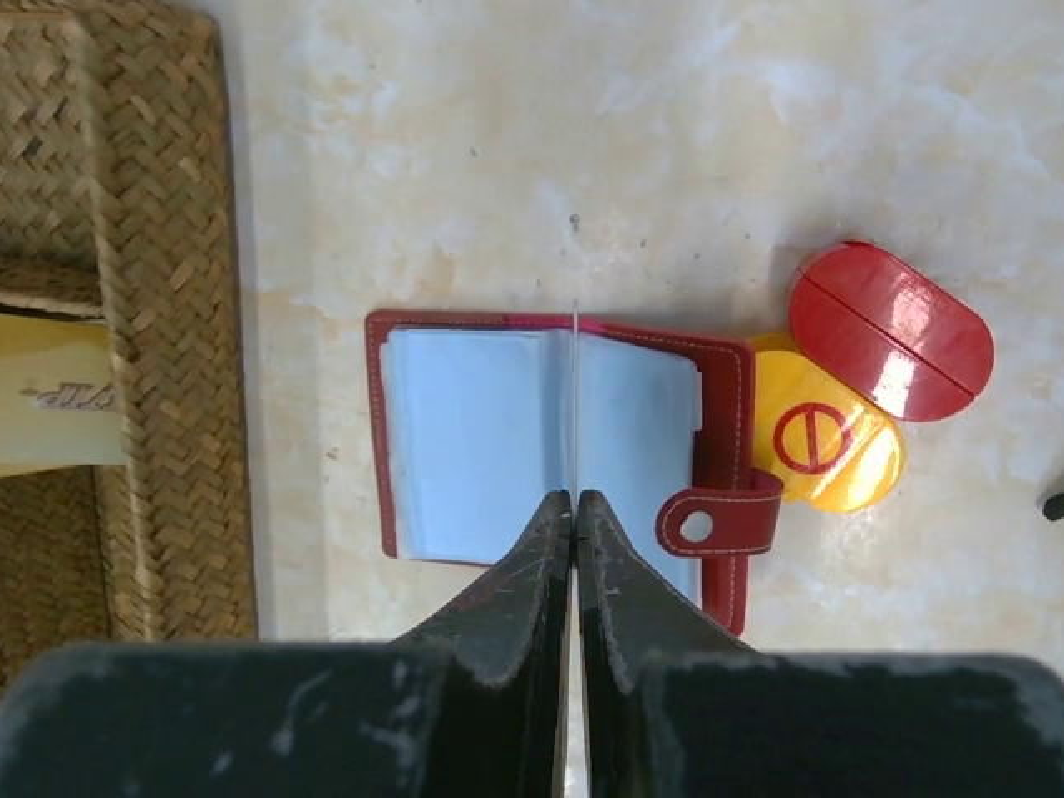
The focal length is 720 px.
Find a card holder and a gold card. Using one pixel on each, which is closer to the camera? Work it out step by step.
Card holder: pixel (715, 524), depth ≈ 20.4 cm
Gold card: pixel (34, 383), depth ≈ 25.4 cm
Compare the depths: 20.4 < 25.4
Closer: card holder
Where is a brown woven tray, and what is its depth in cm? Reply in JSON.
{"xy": [64, 187], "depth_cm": 29.5}
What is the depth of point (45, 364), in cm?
25.6
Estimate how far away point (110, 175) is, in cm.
22.8
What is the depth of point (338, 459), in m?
0.305
